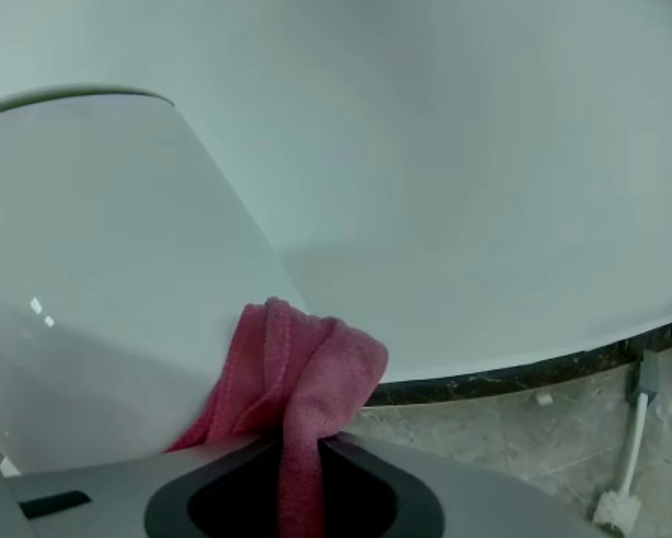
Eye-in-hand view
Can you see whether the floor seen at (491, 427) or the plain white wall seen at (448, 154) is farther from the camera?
The floor.
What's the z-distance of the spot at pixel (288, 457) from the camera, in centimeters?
7.5 centimeters.
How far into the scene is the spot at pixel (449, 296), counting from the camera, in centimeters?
32.1 centimeters.
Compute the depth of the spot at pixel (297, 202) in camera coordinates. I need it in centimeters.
29.8 centimeters.
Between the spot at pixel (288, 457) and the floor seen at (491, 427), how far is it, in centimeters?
53.6 centimeters.
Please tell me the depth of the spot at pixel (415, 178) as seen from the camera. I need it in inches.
10.3 inches.
